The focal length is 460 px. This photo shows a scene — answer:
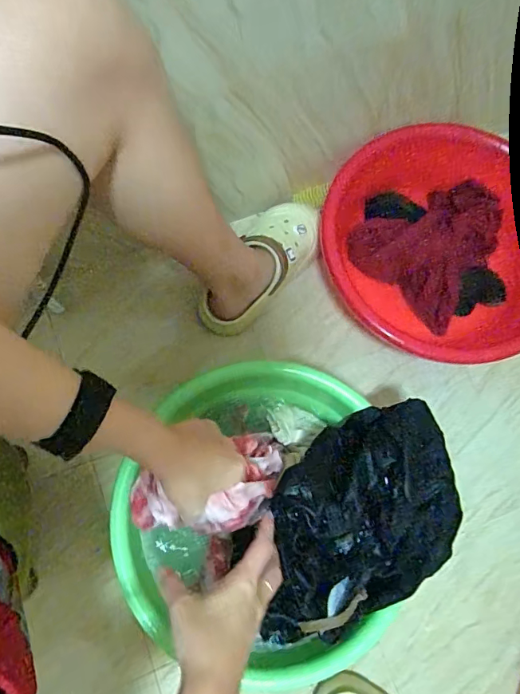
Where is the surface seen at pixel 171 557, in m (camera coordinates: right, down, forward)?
(-0.112, 0.265, 0.578)

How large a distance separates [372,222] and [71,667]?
2.466 ft

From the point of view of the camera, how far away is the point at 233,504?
42.3 cm

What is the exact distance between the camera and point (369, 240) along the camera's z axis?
2.375 feet

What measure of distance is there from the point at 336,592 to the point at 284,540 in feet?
0.267

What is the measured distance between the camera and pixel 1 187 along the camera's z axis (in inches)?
11.99

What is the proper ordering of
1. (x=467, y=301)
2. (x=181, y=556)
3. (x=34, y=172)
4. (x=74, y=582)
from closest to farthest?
(x=34, y=172)
(x=181, y=556)
(x=74, y=582)
(x=467, y=301)

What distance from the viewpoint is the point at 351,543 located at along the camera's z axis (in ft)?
1.683

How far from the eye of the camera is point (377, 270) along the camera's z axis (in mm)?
733

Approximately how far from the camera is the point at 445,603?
65.0 cm

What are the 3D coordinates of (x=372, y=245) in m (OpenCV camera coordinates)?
(0.179, -0.161, 0.726)

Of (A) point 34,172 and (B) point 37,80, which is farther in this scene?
(B) point 37,80

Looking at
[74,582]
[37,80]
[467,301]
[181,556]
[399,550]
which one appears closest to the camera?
[37,80]

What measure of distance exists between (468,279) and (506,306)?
0.232ft

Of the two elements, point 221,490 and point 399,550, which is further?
point 399,550

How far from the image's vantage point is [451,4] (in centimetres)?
49.0

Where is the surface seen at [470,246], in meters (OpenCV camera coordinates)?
(0.333, -0.159, 0.724)

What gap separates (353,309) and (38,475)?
536 millimetres

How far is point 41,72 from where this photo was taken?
0.361 meters

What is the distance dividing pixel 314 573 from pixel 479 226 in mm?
565

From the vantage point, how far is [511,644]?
0.622 m

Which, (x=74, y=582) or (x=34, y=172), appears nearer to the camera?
(x=34, y=172)

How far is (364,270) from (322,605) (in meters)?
0.477
